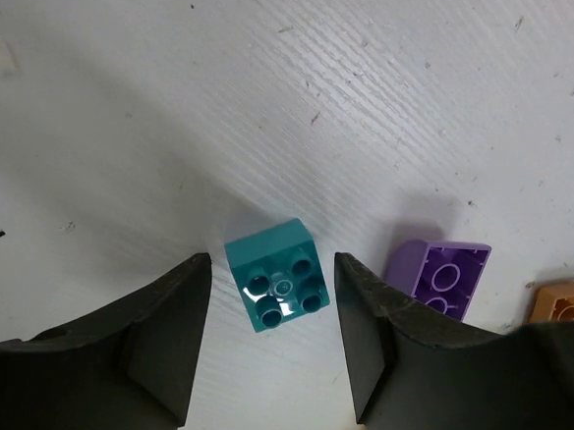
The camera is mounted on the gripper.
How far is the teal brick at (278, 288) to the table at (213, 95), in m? 0.071 metres
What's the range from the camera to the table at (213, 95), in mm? 128 millimetres
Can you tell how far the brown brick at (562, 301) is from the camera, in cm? 20.3 centimetres
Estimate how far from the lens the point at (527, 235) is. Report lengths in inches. 7.4 inches
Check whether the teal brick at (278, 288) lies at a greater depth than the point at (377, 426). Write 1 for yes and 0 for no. 1
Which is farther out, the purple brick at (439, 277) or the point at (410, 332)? the purple brick at (439, 277)
